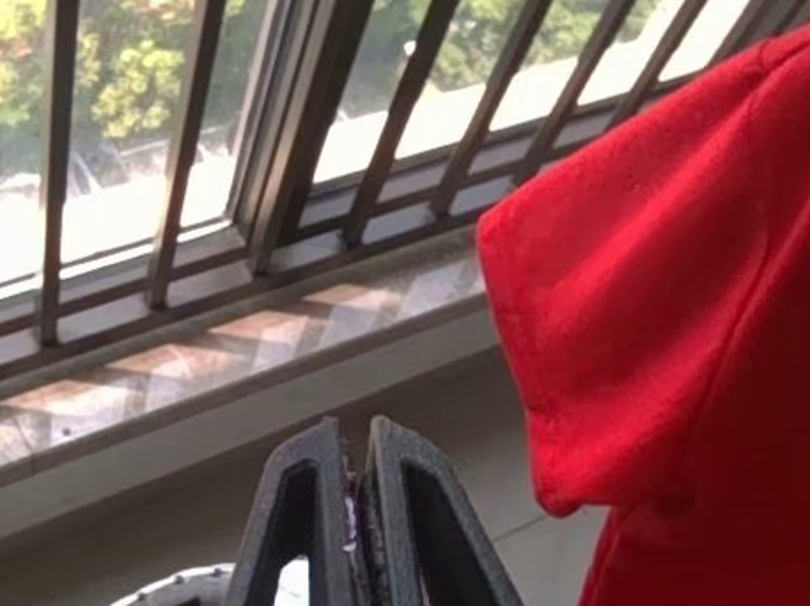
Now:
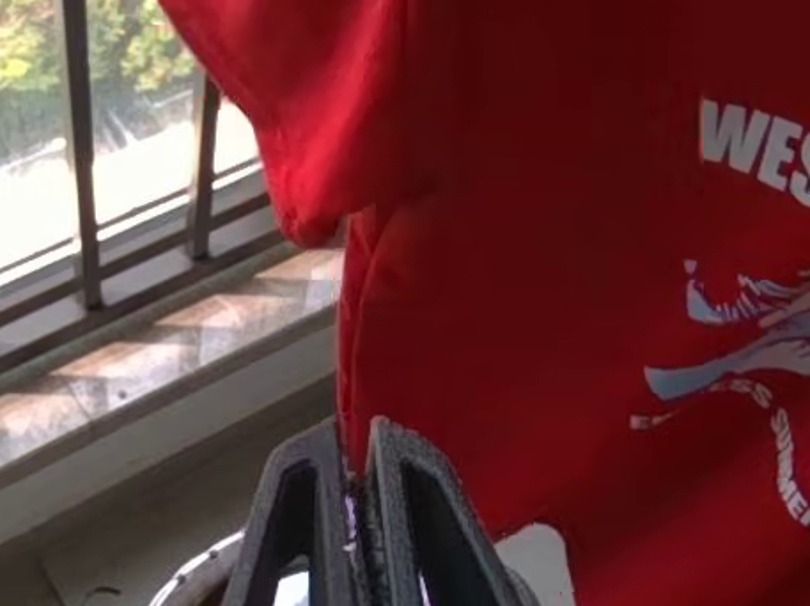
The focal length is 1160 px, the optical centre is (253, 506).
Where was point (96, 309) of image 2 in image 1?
[50, 345]
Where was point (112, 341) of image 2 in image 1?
[62, 378]
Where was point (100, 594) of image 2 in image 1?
out of view
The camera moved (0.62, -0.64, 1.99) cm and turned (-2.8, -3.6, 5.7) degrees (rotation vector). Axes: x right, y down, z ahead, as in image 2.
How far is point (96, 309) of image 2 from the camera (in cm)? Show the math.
In image 1: (50, 345)
Lens distortion: small
Without the rotation = (50, 345) rotated by (2.8, 3.6, -5.7) degrees = (105, 306)
Shift in x = 105 - 96 = 9 px, too small to triangulate
Estimated depth ≈ 131.1 cm
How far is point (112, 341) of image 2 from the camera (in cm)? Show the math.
In image 1: (62, 378)
Lens distortion: small
Without the rotation = (62, 378) rotated by (2.8, 3.6, -5.7) degrees = (121, 338)
Shift in x = 121 - 112 = 9 px, too small to triangulate
Estimated depth ≈ 133.9 cm
